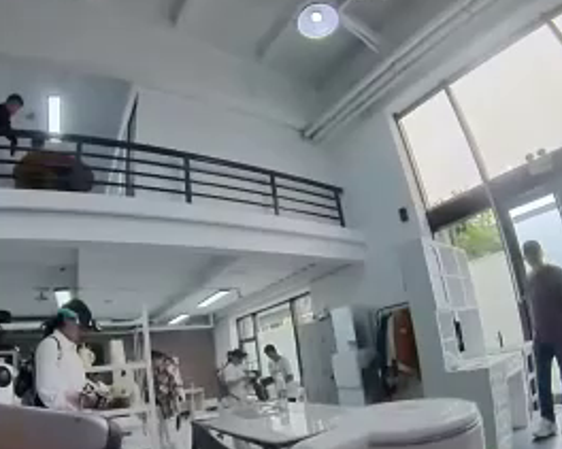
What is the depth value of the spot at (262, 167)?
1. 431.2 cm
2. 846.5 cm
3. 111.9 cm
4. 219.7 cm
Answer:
1.
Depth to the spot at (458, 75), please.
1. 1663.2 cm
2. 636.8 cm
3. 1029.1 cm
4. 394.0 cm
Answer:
4.
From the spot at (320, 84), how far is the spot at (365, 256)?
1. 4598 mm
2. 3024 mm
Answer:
2.
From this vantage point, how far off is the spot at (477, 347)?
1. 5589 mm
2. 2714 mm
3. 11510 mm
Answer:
2.
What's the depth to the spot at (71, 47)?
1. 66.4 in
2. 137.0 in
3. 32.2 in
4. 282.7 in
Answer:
2.
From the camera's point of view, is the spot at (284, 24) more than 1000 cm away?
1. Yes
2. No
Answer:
2.
